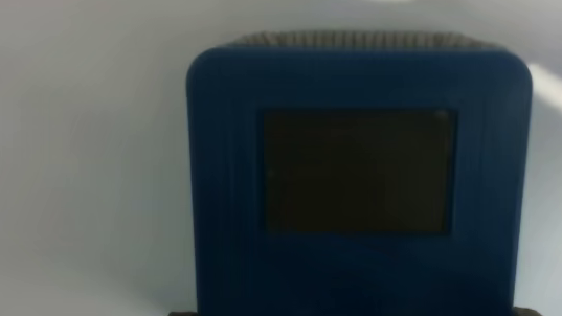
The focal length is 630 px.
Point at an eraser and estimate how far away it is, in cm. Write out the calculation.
Pixel: (356, 277)
Edge pixels: (195, 249), (516, 249)
Span in the image = 516 − 195 = 321 px
True span ≈ 5.3 cm
Distance = focal length × true span / span in the image = 630 × 5.3 / 321 = 10.4 cm
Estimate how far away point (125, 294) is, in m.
0.137
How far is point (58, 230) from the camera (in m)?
0.135
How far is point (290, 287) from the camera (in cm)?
10.5
